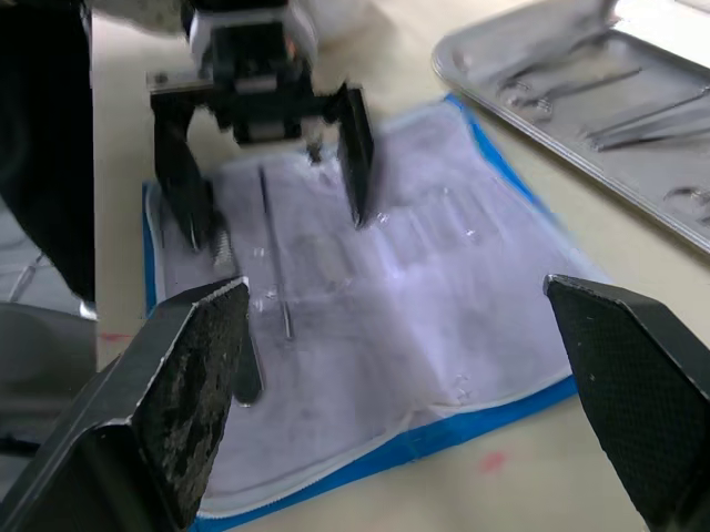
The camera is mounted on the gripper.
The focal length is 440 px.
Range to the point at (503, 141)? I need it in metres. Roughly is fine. 0.23 m
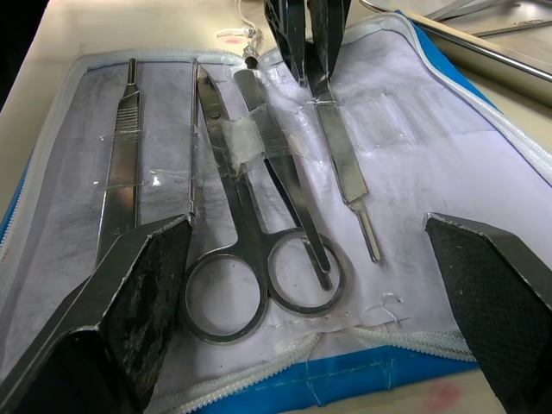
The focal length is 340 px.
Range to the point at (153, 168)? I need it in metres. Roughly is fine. 0.12 m
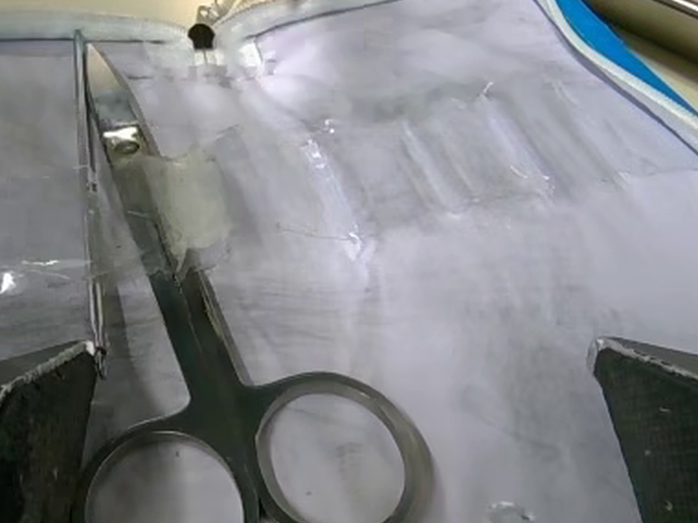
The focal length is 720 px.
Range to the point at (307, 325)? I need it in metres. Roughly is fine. 0.11 m
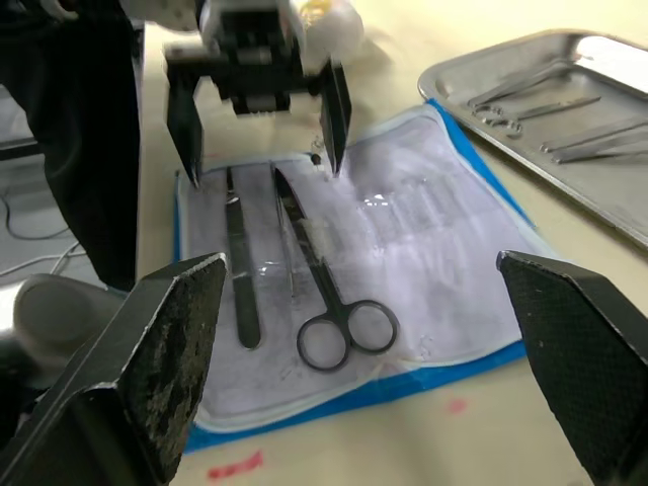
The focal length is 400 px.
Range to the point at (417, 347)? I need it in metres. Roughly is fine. 0.16 m
